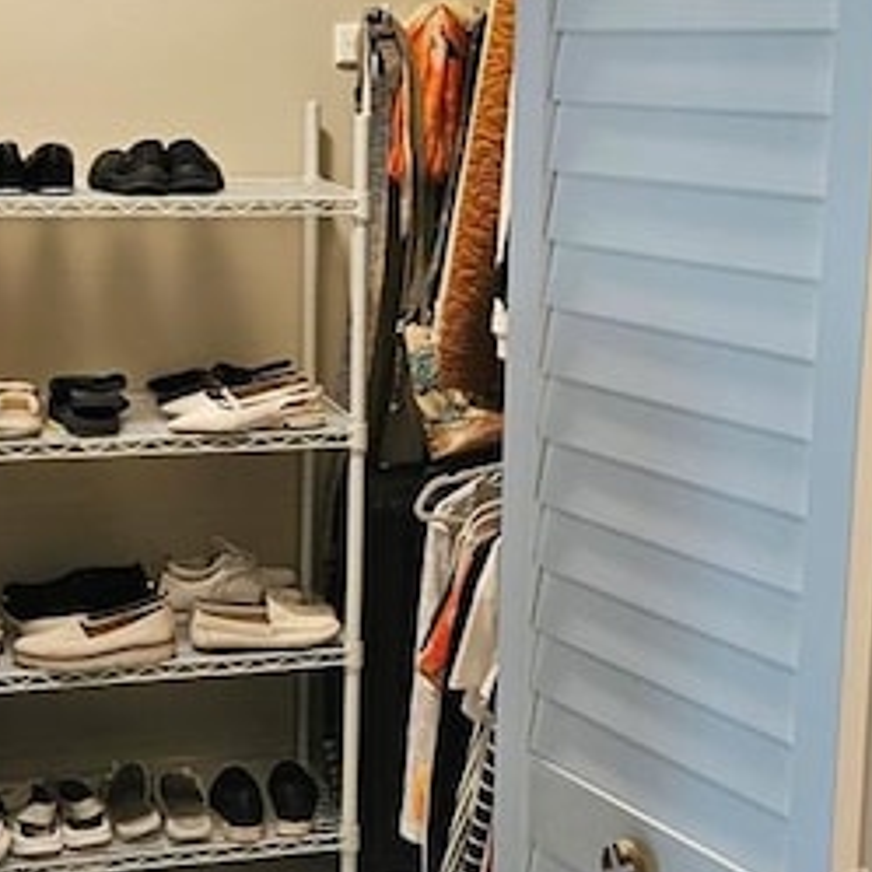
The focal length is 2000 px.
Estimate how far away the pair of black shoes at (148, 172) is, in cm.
346.3
